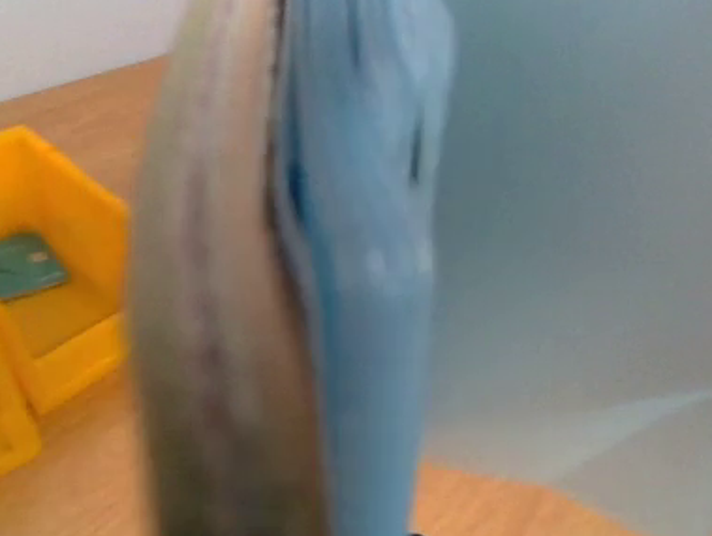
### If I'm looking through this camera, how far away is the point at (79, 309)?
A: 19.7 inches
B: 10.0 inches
A

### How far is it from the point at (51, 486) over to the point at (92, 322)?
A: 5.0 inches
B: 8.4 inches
A

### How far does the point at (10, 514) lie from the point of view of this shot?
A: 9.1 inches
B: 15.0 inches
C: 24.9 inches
B

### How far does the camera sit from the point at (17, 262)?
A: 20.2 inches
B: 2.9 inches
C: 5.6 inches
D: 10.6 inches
A

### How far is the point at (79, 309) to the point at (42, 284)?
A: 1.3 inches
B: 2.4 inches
A

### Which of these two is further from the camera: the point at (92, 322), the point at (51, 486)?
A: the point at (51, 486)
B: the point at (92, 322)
B

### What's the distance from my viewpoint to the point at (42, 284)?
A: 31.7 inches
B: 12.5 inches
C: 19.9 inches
C

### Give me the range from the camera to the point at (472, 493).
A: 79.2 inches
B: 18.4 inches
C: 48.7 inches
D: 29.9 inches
B

